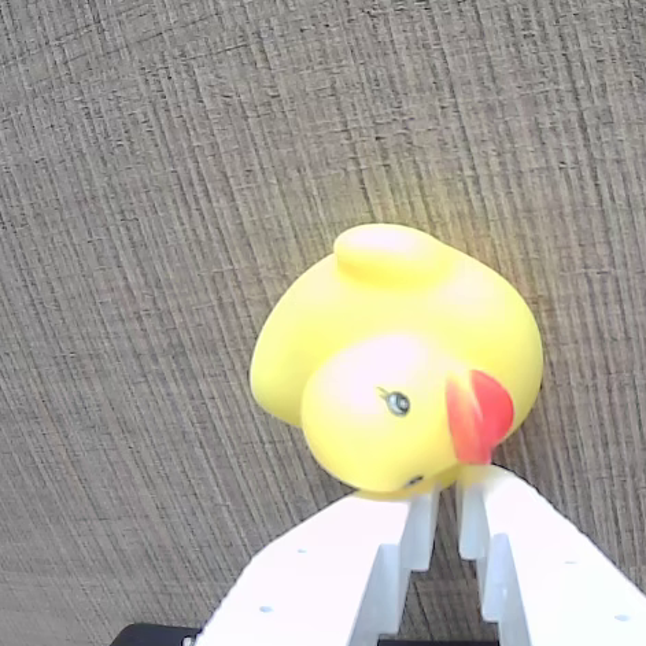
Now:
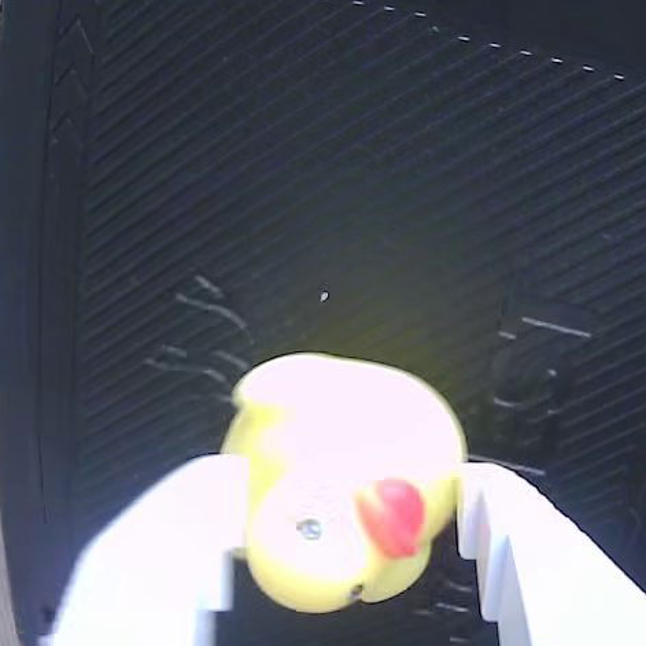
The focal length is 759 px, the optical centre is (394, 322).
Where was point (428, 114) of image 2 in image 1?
out of view
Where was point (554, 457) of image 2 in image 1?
out of view
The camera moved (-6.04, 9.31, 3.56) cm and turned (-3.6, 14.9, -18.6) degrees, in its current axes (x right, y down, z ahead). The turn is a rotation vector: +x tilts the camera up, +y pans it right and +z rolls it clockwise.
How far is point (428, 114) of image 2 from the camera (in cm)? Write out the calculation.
Match in image 1: out of view, so can't triangulate
Depth by eye ≈ 10.8 cm
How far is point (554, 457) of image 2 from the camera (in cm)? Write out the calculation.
Match in image 1: out of view, so can't triangulate
Depth by eye ≈ 13.1 cm
